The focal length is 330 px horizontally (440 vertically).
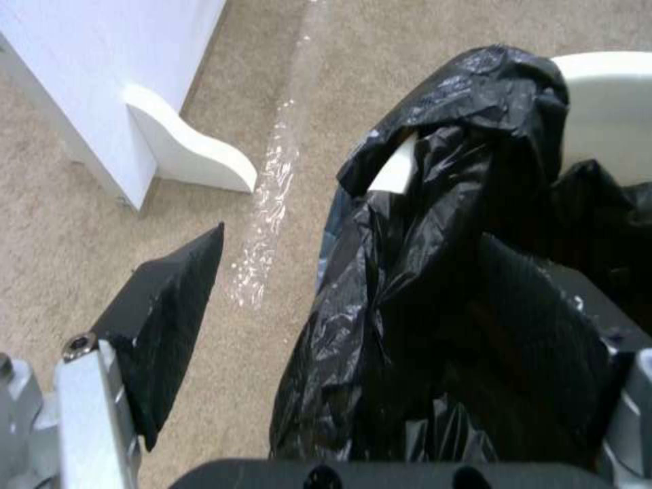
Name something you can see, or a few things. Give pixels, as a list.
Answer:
- crinkled black bag (435, 272)

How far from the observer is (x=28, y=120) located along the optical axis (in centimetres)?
55.6

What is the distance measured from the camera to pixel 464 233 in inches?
5.39

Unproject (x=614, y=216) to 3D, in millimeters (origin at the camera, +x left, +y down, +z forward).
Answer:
(-147, -10, 168)

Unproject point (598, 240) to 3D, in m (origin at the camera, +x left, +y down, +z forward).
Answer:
(-0.146, -0.001, 0.176)

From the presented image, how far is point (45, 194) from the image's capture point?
499mm

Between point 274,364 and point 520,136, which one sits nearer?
point 520,136

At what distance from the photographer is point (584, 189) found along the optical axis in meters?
0.169

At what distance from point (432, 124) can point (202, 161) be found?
0.364 metres

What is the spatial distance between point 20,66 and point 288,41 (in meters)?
0.381

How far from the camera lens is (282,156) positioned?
0.483 meters

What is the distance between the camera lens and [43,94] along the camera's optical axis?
29.7 cm

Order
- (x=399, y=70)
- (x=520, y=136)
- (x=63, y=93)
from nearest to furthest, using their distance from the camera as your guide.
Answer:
(x=520, y=136), (x=63, y=93), (x=399, y=70)

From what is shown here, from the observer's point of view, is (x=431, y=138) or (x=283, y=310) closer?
(x=431, y=138)

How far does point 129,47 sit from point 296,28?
11.46 inches

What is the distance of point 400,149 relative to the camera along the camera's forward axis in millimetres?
134

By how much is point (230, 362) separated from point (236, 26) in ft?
1.472

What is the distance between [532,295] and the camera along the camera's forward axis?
10.5cm
